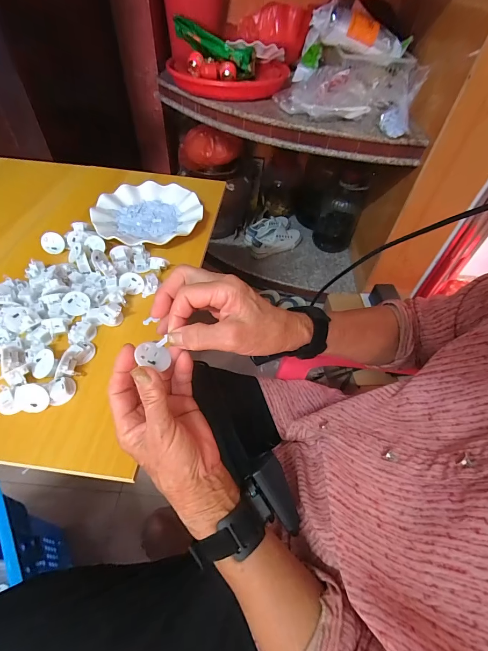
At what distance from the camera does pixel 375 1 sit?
3.073 ft

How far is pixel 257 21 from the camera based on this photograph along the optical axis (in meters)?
0.906

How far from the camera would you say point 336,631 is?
248mm

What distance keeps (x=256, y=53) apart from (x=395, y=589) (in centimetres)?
114.8

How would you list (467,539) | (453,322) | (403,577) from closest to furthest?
(467,539) < (403,577) < (453,322)

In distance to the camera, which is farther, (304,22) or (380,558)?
(304,22)

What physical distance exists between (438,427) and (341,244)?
110.9 centimetres

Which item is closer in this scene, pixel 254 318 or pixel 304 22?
pixel 254 318

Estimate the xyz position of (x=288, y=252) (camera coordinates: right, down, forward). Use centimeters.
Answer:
(18.6, -30.1, 129.5)

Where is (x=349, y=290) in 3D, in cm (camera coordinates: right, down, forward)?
(40.8, -13.6, 121.0)

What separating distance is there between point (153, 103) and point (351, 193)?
75.3 cm

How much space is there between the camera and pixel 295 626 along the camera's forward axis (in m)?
0.247

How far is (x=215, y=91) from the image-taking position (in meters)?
0.829

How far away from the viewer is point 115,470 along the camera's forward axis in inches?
11.99

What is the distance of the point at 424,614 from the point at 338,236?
1.224m

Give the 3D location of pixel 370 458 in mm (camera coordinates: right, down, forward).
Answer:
(122, 129, 304)

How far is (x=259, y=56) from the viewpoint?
88.7 centimetres

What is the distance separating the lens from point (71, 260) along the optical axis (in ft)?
1.558

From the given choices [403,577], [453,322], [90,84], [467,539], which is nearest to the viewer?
[467,539]

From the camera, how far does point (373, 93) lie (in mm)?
783

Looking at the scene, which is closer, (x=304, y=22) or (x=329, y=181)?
(x=304, y=22)

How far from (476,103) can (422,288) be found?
52.5cm

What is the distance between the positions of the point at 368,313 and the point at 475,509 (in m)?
0.219
